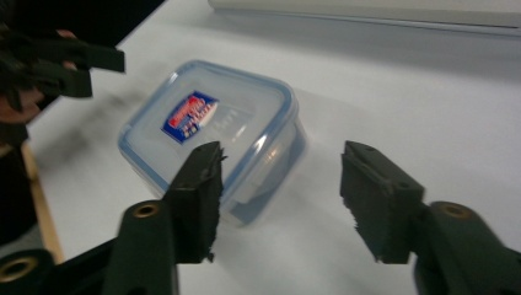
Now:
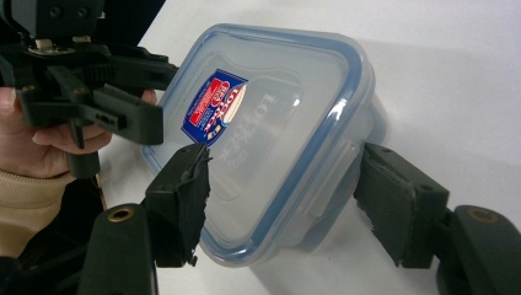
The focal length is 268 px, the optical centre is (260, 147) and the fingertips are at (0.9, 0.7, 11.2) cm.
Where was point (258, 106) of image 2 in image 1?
[226, 117]
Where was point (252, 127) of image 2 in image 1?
[220, 130]
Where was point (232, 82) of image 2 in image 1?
[207, 100]
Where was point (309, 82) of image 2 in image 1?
[259, 106]
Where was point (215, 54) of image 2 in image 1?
[193, 80]
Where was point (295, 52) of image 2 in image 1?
[251, 85]
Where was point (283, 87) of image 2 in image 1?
[242, 107]
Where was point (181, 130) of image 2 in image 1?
[161, 130]
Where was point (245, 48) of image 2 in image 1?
[217, 79]
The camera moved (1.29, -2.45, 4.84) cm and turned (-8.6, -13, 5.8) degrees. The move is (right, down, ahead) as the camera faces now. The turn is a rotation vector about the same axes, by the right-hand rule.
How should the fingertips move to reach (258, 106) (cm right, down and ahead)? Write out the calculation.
Same point in image 1: (226, 117)
Lens distortion: small
With the camera's turn undone = (226, 117) rotated by (8.6, 13, -5.8) degrees = (282, 76)
Disparity in y = 76 - 106 = -30 px
Pixels from centre = 76 - 147 = -71 px
Depth = (focal length × move down - pixels from centre × move ahead) / disparity = (268 × (-2.45) - (-71) × 4.84) / (-30) = (-656.6 - (-343.64)) / (-30) = -312.96 / (-30) = 10.4 cm
Right of the camera = (x - centre x) × depth / focal length = (258 - 260) × 10.4 / 268 = -0.1 cm
Down from the camera = (y - centre y) × depth / focal length = (106 - 147) × 10.4 / 268 = -1.6 cm
From the fingertips = (right, down, depth) - fingertips = (-0.1, -1.6, 10.4) - (0.9, 0.7, 11.2) = (-1.0, -2.3, -0.8) cm
Between the fingers? no
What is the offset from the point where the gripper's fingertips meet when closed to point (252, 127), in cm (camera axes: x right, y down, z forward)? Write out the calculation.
Same point in image 1: (220, 130)
Lens distortion: small
With the camera's turn undone = (220, 130) rotated by (8.6, 13, -5.8) degrees = (277, 90)
Disparity in y = 90 - 127 = -37 px
Pixels from centre = 90 - 147 = -57 px
Depth = (focal length × move down - pixels from centre × move ahead) / disparity = (268 × (-2.45) - (-57) × 4.84) / (-37) = (-656.6 - (-275.88)) / (-37) = -380.72 / (-37) = 10.3 cm
Right of the camera = (x - centre x) × depth / focal length = (252 - 260) × 10.3 / 268 = -0.3 cm
Down from the camera = (y - centre y) × depth / focal length = (127 - 147) × 10.3 / 268 = -0.8 cm
From the fingertips = (right, down, depth) - fingertips = (-0.3, -0.8, 10.3) - (0.9, 0.7, 11.2) = (-1.2, -1.5, -0.9) cm
Between the fingers? maybe
